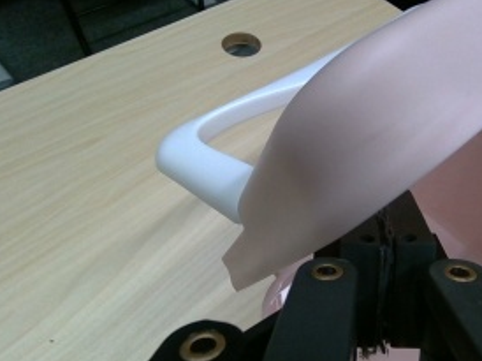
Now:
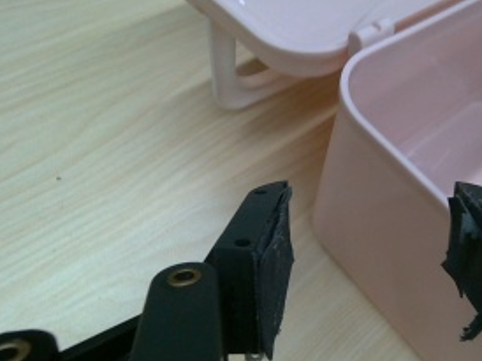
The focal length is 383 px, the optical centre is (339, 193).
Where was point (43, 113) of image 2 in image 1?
[36, 278]
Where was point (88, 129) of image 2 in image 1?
[76, 288]
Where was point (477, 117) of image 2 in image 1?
hidden
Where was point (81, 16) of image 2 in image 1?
[65, 175]
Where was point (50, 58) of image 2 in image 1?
[40, 222]
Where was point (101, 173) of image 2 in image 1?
[88, 330]
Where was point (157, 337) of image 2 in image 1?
on the gripper
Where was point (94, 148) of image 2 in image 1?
[81, 307]
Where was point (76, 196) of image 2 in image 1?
[67, 356]
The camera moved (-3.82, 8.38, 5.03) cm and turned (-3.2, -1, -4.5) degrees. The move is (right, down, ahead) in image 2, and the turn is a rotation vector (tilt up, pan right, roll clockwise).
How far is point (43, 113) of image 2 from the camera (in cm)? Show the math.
Same point in image 1: (36, 278)
Lens distortion: small
Without the rotation = (36, 278) rotated by (3.2, 1, 4.5) degrees = (45, 232)
Disparity in y = 232 − 113 = 119 px
Pixels from centre = 232 − 193 = 39 px
Depth = (focal length × move down − pixels from centre × move ahead) ÷ disparity = (383 × 8.38 − 39 × 5.03) ÷ 119 = (3209.54 − 196.17) ÷ 119 = 3013.37 ÷ 119 = 25.3 cm
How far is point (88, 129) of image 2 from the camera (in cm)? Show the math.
Same point in image 1: (76, 288)
Lens distortion: small
Without the rotation = (76, 288) rotated by (3.2, 1, 4.5) degrees = (83, 245)
Disparity in y = 245 − 129 = 116 px
Pixels from centre = 245 − 193 = 52 px
Depth = (focal length × move down − pixels from centre × move ahead) ÷ disparity = (383 × 8.38 − 52 × 5.03) ÷ 116 = (3209.54 − 261.56) ÷ 116 = 2947.98 ÷ 116 = 25.4 cm
